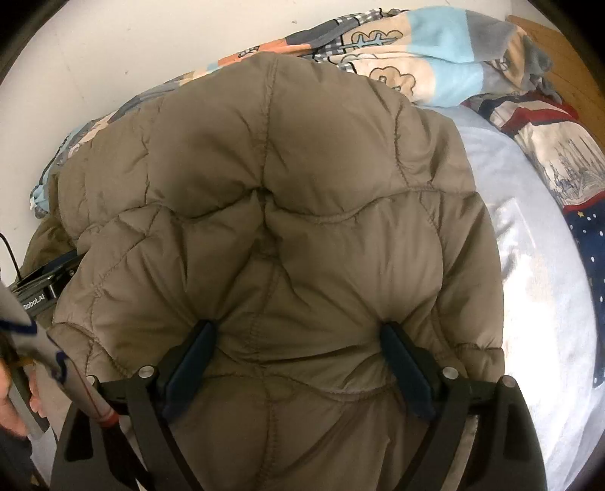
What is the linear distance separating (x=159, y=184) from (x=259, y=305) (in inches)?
3.59

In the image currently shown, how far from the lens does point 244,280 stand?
110mm

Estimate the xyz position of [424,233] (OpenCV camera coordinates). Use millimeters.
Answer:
(64, -14, 106)

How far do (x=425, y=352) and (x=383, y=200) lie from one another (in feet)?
0.247

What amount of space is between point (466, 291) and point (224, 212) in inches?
5.15

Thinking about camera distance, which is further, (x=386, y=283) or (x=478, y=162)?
(x=478, y=162)

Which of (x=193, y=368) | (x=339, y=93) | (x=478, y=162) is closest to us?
(x=193, y=368)

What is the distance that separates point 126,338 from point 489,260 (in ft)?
0.652

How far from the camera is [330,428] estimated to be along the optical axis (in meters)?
0.084

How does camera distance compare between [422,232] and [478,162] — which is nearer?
[422,232]

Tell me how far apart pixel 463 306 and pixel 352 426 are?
0.258ft

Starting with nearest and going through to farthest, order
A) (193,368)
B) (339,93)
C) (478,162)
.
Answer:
1. (193,368)
2. (339,93)
3. (478,162)

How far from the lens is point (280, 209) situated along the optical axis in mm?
115

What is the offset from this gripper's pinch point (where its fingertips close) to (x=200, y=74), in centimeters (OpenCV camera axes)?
(-22.1, -45.4, 22.8)

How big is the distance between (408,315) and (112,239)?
0.575 ft

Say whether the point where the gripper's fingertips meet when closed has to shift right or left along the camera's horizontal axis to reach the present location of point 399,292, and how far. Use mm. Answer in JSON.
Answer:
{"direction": "right", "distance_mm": 47}

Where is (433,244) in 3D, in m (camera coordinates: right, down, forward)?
(0.070, -0.008, 0.106)

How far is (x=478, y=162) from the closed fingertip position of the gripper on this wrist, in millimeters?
329

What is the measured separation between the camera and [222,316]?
108 mm

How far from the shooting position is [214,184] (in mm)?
110

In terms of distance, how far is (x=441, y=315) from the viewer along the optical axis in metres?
0.104

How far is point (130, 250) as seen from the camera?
0.348 ft

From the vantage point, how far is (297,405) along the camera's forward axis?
0.090m

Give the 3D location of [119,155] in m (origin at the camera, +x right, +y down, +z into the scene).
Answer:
(-0.121, -0.071, 0.110)

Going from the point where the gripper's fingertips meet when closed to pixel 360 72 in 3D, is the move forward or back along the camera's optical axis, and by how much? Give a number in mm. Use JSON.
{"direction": "forward", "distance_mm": 146}

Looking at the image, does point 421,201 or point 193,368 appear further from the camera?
point 421,201

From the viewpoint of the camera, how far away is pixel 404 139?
10.9cm
